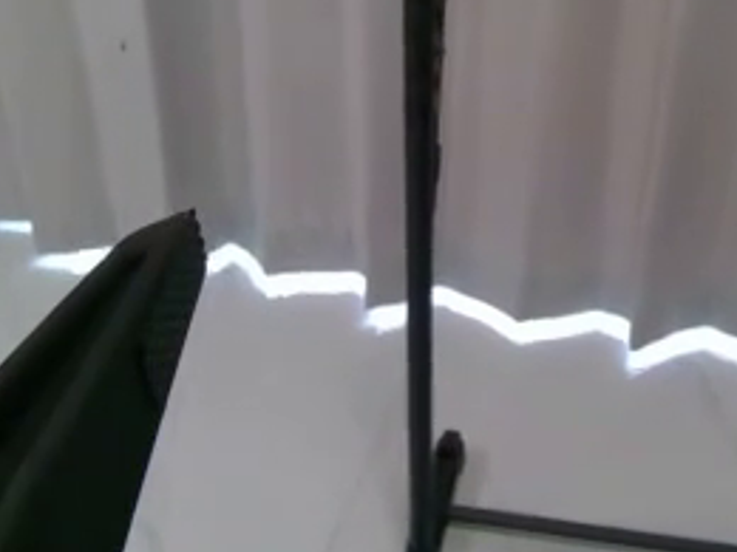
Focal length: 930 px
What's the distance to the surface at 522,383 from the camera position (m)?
~1.285 m
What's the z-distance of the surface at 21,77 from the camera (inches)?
~60.8 in
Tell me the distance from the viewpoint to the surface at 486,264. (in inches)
~57.4 in
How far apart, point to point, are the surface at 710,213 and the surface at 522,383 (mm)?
~380 mm
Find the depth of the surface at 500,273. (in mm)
~1443 mm
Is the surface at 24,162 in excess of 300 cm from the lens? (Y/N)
N
